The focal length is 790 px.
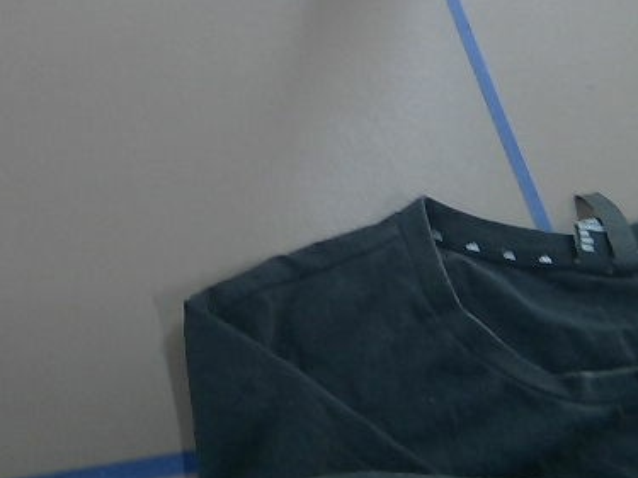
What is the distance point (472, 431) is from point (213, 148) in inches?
7.80

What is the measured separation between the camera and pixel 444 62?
50.1 cm

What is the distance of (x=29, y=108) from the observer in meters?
0.419

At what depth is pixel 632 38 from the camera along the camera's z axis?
21.61 inches

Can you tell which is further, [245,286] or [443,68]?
[443,68]

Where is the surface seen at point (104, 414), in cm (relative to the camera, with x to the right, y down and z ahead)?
(-9.8, 8.0, 36.3)

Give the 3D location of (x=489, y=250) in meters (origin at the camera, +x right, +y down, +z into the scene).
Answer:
(0.091, 0.006, 0.435)

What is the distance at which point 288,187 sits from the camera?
1.431 ft

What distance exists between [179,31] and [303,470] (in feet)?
0.855

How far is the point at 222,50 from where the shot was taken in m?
0.466

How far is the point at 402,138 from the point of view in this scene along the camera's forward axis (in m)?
0.468

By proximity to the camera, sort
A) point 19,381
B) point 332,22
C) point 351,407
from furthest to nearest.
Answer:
point 332,22
point 351,407
point 19,381

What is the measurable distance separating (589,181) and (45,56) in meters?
0.329

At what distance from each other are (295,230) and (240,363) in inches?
3.23

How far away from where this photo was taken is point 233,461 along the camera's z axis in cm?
36.1

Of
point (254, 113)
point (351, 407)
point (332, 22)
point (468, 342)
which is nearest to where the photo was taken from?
point (351, 407)

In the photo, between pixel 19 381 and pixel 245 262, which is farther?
pixel 245 262

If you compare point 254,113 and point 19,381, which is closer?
point 19,381

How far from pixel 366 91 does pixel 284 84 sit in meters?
0.050

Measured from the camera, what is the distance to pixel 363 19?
50.2cm

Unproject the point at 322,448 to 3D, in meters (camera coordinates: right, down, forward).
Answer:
(0.001, 0.095, 0.371)

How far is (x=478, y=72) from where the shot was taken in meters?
0.504

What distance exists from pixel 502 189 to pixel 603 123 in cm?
9.5
